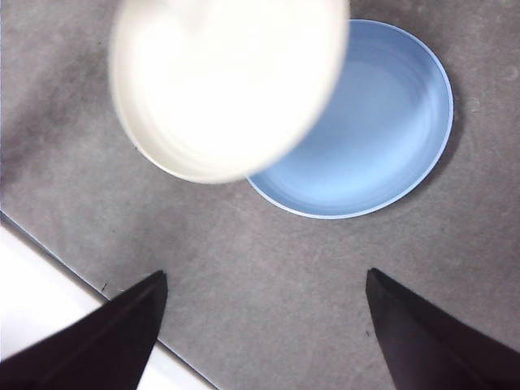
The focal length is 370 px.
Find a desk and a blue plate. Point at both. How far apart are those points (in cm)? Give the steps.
Desk: pixel (269, 268), depth: about 33.9 cm
Blue plate: pixel (373, 130), depth: about 34.3 cm
Gap across the image: about 16.1 cm
Depth gap = 34.3 - 33.9 = 0.4 cm
Straight-line distance = sqrt(gap across the image^2 + depth gap^2) = sqrt(16.1^2 + 0.4^2) = 16.1 cm
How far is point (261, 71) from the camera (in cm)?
27.6
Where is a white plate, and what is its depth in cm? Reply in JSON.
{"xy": [227, 81], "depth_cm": 28.5}
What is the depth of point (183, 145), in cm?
29.3
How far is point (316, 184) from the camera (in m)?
0.344
